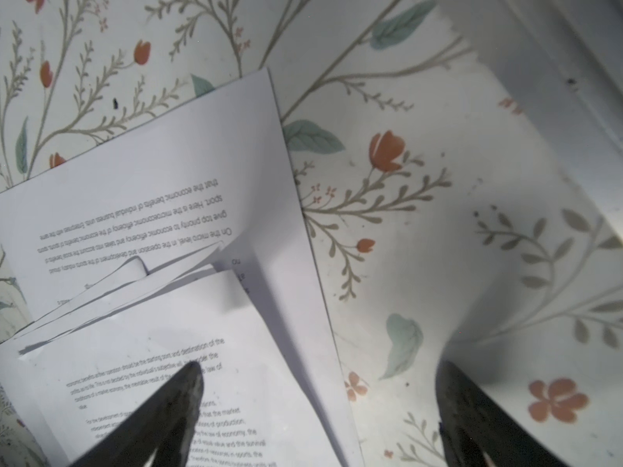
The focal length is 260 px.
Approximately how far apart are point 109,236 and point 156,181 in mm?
46

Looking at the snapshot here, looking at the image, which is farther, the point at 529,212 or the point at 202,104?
the point at 202,104

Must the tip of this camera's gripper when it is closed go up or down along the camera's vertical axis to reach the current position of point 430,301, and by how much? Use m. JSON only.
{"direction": "up", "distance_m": 0.026}

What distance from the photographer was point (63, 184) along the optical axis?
0.14 meters

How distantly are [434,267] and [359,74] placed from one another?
6.4 centimetres

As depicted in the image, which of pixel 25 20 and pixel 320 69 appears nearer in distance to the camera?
pixel 320 69

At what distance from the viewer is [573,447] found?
85 mm

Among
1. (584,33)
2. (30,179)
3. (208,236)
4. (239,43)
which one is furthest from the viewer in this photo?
(30,179)

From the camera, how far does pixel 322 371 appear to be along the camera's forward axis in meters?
0.11

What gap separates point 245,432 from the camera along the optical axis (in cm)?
13.5

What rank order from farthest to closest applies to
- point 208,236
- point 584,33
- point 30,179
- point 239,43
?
point 30,179
point 208,236
point 239,43
point 584,33

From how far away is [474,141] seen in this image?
2.94 inches

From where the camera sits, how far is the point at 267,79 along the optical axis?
9.1cm

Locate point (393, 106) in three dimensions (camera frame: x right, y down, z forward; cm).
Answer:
(2.6, -3.7, 8.0)

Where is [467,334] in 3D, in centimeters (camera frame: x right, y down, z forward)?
(5.3, 3.2, 8.9)

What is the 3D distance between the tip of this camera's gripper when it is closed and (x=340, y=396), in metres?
0.03

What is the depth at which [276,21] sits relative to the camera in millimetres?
86

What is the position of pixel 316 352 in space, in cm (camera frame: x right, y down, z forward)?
(0.2, 4.6, 11.1)

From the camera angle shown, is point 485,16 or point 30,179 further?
point 30,179

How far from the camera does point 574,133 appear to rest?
0.07 metres

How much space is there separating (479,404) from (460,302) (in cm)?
2.7

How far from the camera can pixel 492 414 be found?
0.07m

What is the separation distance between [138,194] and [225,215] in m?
0.05

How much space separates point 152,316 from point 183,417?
0.07 metres

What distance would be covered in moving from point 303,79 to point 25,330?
24.9cm

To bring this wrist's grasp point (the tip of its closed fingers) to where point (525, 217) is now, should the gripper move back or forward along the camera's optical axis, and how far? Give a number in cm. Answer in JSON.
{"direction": "back", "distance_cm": 2.1}

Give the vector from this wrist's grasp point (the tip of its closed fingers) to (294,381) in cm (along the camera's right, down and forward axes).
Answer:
(-1.0, 1.3, 2.3)
